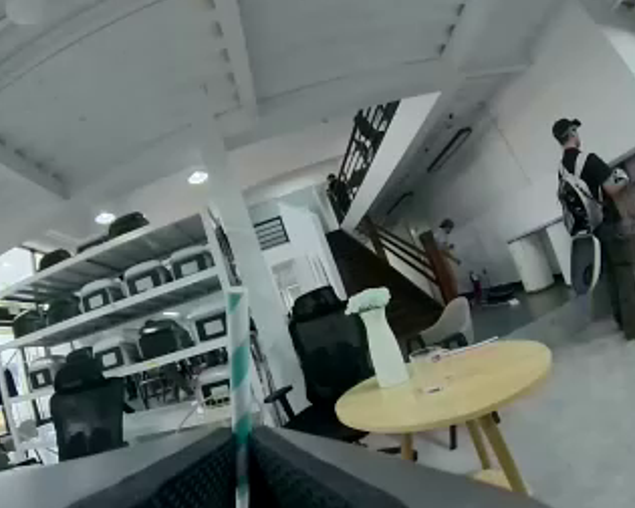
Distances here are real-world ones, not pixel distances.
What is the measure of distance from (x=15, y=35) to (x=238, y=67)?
1474 millimetres

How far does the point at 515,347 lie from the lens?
866 mm

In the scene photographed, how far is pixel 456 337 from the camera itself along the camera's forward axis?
5.675 feet

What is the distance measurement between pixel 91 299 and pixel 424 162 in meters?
5.387

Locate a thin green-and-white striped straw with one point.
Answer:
(240, 462)

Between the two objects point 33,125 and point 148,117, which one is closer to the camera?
point 33,125

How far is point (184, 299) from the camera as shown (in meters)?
2.245

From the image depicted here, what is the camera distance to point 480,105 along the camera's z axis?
411.5cm

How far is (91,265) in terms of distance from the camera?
72.96 inches

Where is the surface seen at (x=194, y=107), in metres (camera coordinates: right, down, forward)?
(-0.996, -1.279, 2.348)

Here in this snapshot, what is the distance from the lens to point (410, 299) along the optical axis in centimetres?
497.8

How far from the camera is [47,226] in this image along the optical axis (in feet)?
7.720

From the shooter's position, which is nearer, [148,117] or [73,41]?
[73,41]

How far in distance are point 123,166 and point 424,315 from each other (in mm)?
4366

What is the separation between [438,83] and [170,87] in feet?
8.424

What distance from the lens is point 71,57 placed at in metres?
1.363

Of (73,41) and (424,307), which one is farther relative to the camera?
(424,307)

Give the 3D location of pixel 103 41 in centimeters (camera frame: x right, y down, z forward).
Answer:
(-124.1, -138.7, 140.6)
